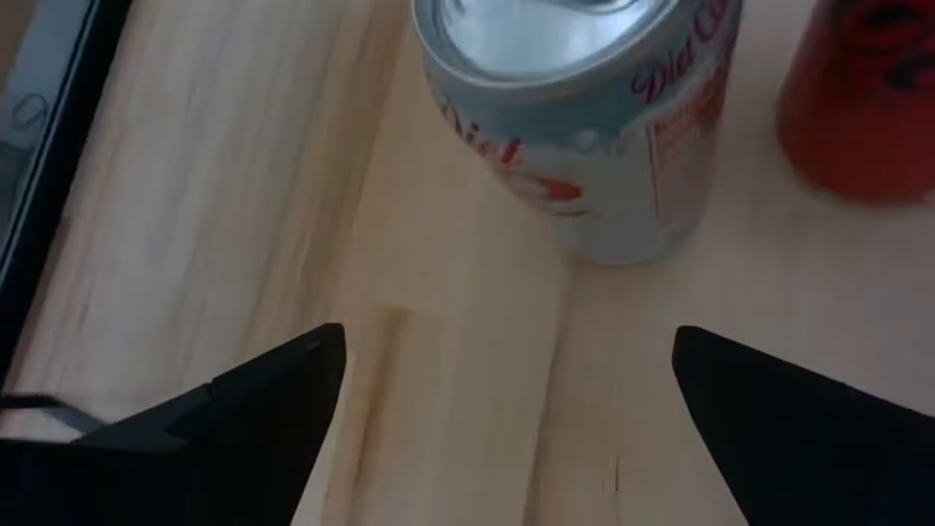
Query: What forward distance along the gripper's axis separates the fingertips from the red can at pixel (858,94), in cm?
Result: 2.8
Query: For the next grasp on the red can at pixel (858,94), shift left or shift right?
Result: right
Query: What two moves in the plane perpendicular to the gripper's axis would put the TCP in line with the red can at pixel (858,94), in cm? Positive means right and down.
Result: (8.6, -5.6)
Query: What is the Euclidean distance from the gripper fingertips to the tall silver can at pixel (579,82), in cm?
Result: 5.9
